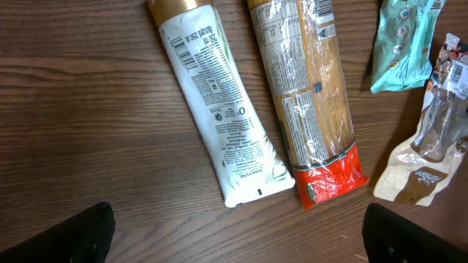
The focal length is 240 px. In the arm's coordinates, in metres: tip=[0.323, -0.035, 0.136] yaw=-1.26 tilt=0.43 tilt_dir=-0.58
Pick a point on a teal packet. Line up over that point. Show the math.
Teal packet: pixel (402, 66)
Going straight down, the gripper lands at: (183, 139)
Error right in the image ~ 0.243 m
Error up in the image ~ 0.075 m
Image right, in the arm's axes = (cos(yaw), sin(yaw)) = (cos(-1.26), sin(-1.26)) = (0.306, -0.952)
Image up, in the arm's axes = (-sin(yaw), cos(yaw)) = (0.952, 0.306)
Move = error right * image right + error up * image up = 0.243 * (0.306, -0.952) + 0.075 * (0.952, 0.306) = (0.146, -0.208) m
Target = tip + move = (0.323, -0.035) + (0.146, -0.208) = (0.469, -0.243) m
Distance to move = sqrt(0.146**2 + (-0.208)**2) = 0.254 m
Lined up already (within 0.02 m)? 0.254 >= 0.02, so no
